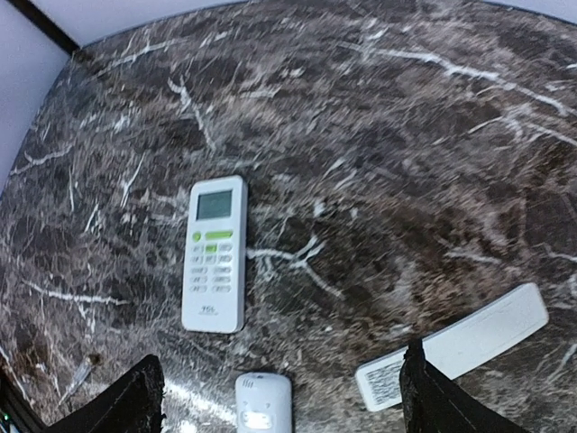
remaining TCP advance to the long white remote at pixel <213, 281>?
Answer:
5.6 in ahead.
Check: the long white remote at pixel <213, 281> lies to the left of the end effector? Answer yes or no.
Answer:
yes
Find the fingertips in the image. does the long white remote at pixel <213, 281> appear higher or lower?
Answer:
In the image, the long white remote at pixel <213, 281> appears higher than the fingertips.
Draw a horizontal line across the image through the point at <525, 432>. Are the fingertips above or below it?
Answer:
In the image, the fingertips are above the point at <525, 432>.
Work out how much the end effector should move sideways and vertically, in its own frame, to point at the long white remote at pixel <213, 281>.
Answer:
The gripper should go 2.3 in to the left and 2.8 in down.
